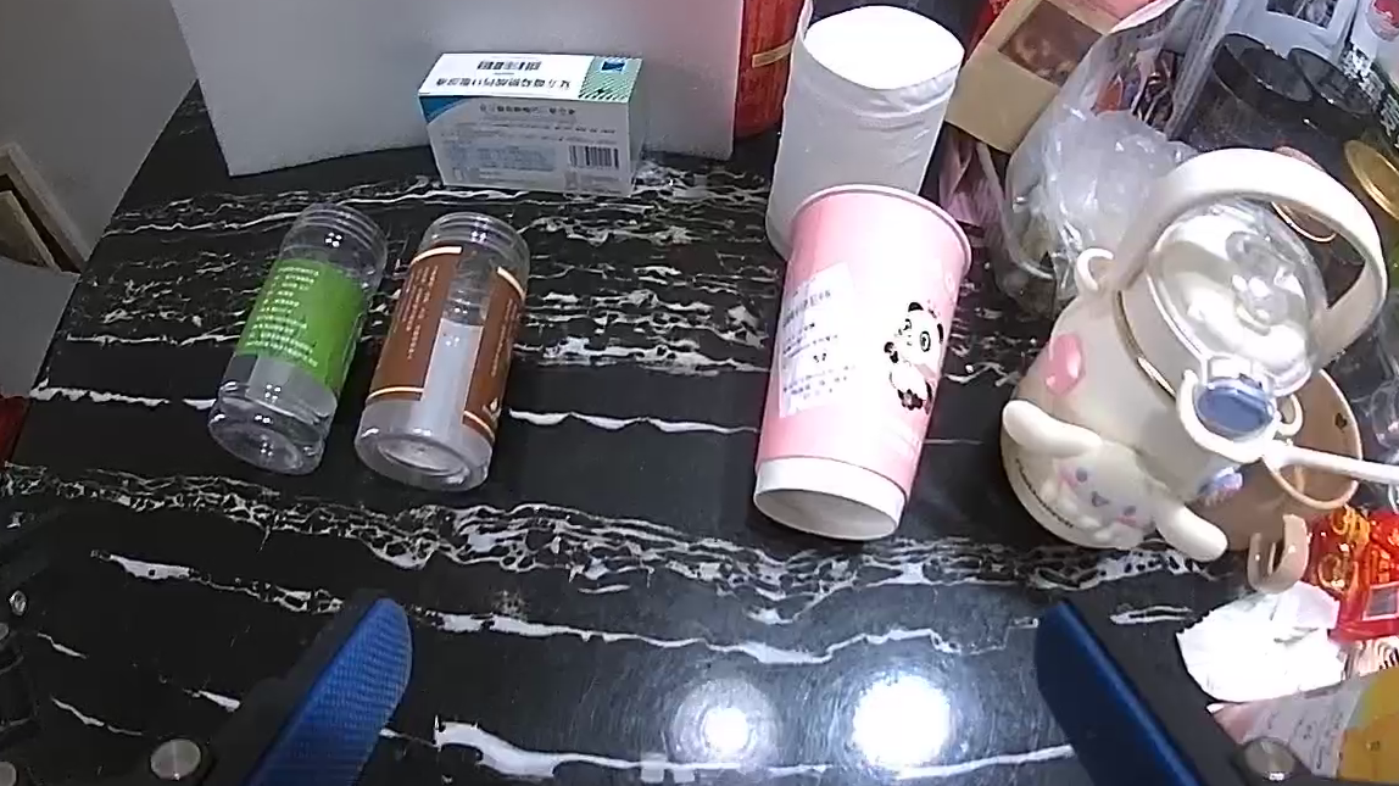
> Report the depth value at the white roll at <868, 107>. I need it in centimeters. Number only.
30.5
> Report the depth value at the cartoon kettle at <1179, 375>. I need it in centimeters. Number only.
22.2
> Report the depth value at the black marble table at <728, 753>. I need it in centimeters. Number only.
27.7
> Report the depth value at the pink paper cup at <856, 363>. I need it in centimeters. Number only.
29.4
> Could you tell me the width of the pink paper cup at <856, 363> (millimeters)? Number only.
72
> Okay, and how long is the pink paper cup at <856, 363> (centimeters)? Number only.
15.6
